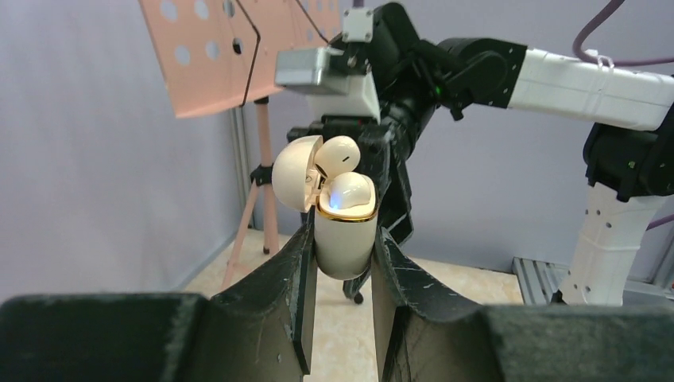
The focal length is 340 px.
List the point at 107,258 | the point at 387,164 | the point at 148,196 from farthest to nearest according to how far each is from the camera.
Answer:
the point at 148,196, the point at 107,258, the point at 387,164

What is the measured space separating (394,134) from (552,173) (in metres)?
0.66

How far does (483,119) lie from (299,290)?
0.74m

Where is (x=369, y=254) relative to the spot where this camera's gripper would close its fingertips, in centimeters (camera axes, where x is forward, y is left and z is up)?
(-2.7, -0.9, -0.3)

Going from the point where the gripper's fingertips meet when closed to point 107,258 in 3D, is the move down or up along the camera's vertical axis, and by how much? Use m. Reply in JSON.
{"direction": "down", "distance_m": 0.099}

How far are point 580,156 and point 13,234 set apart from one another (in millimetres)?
987

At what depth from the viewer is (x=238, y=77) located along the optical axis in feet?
1.40

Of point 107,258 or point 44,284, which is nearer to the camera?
point 44,284

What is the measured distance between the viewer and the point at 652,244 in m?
0.73

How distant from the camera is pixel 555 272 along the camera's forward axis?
0.80 m

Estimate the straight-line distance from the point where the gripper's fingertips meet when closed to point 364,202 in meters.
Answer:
0.04

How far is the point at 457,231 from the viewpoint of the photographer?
2.822 ft

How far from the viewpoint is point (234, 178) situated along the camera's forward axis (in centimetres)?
95.2

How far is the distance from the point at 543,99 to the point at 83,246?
2.213 feet

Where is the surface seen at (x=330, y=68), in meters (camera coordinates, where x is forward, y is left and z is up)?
(0.217, 0.008, 0.077)

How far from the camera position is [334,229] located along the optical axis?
0.11 meters

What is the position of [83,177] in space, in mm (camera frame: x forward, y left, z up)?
(539, 411, 21)

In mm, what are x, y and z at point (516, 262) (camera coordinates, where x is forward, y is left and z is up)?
(836, -425, -174)

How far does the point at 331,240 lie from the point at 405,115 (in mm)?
207

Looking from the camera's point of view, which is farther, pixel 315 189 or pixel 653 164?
pixel 653 164

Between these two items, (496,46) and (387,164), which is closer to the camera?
(387,164)

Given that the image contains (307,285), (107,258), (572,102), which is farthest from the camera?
(107,258)

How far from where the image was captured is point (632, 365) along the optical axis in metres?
0.03

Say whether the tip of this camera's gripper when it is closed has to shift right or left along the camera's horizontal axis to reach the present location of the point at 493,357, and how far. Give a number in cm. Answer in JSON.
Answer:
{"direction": "right", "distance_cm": 1.6}

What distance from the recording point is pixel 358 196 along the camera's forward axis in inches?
4.58

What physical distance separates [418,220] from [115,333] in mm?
873

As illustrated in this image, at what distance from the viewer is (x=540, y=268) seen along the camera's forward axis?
0.81 metres
